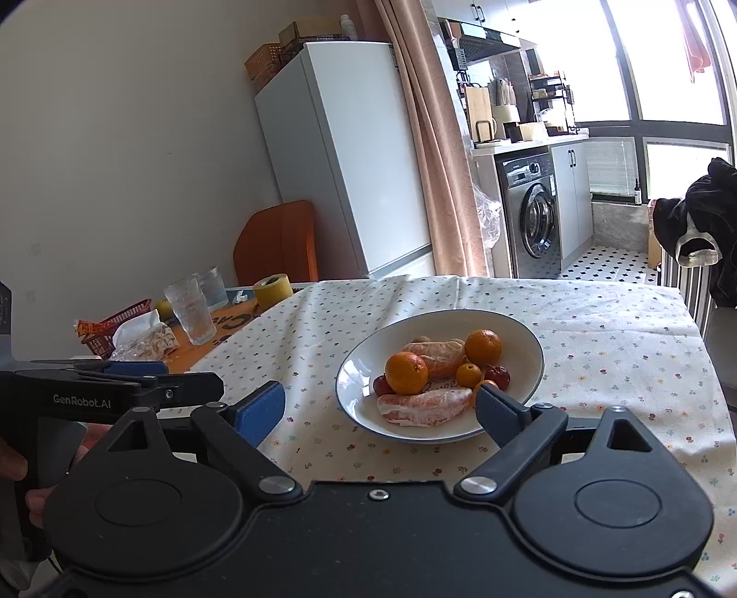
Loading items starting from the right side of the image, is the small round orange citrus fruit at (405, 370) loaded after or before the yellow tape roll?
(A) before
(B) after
(A) before
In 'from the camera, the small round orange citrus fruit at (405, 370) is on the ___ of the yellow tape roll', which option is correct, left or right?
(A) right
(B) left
(A) right
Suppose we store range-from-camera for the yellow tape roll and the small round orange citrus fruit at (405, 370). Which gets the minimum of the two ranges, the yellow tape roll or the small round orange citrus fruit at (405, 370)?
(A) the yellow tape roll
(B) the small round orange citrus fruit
(B) the small round orange citrus fruit
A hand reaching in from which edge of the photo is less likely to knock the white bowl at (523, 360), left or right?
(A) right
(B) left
(B) left
